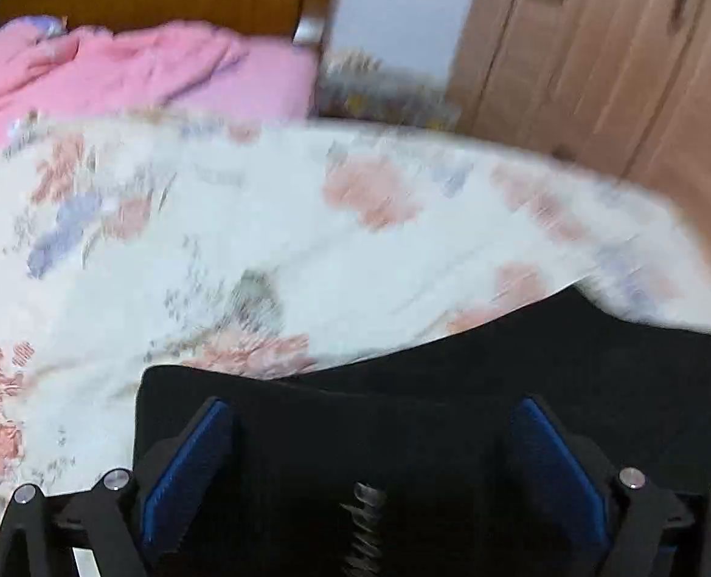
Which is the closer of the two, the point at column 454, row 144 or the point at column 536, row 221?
The point at column 536, row 221
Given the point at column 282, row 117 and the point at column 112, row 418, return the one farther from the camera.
The point at column 282, row 117
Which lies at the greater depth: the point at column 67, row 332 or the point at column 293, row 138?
The point at column 293, row 138
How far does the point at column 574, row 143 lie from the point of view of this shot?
79.2 cm
